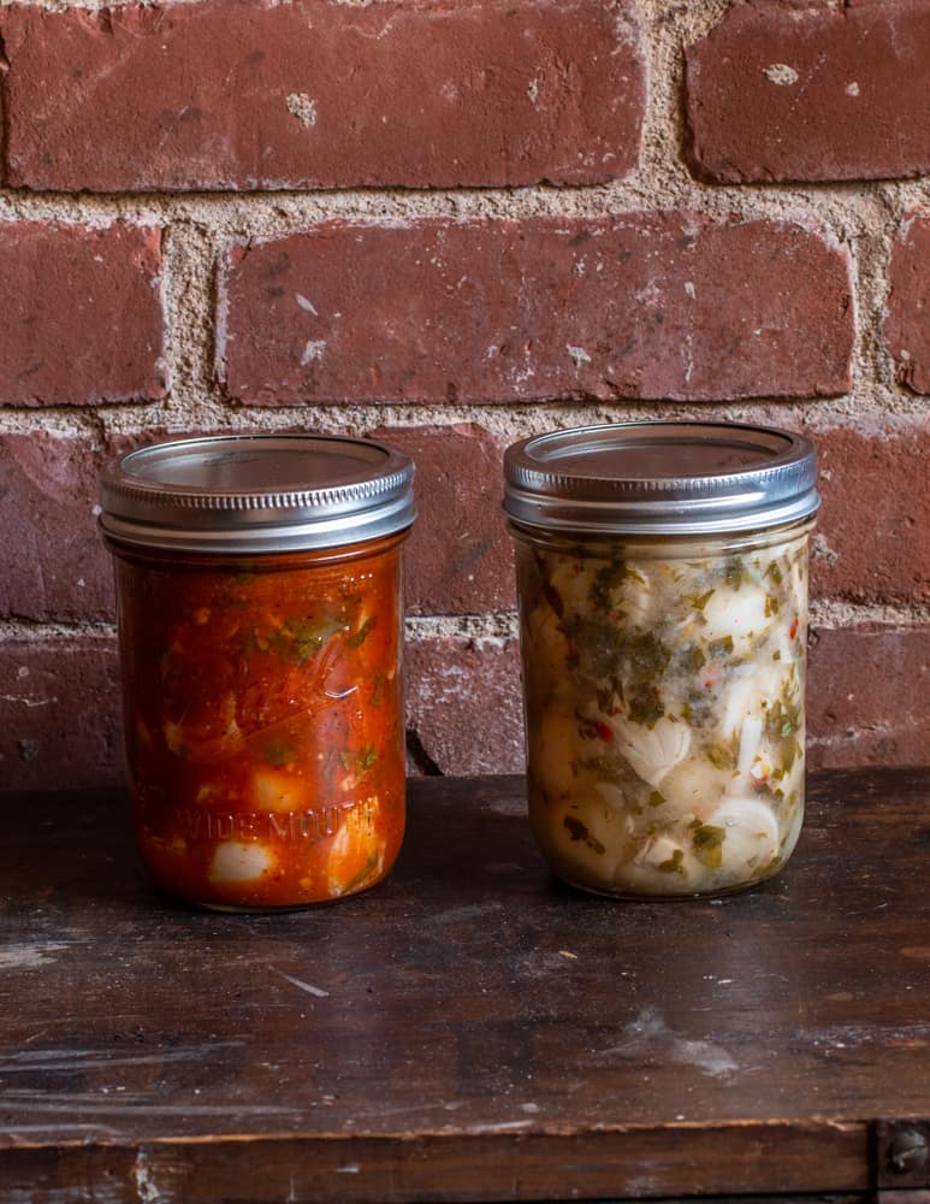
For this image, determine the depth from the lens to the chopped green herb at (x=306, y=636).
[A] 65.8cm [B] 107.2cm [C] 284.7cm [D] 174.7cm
A
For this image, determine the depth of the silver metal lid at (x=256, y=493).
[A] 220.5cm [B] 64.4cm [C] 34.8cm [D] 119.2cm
B
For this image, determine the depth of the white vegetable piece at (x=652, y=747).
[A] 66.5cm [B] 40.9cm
A
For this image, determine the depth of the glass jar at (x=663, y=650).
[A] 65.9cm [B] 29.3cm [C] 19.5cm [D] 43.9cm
A
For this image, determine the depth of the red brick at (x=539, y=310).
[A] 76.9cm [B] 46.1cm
A
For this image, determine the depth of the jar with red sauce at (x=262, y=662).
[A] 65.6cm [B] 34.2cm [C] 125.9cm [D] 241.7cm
A
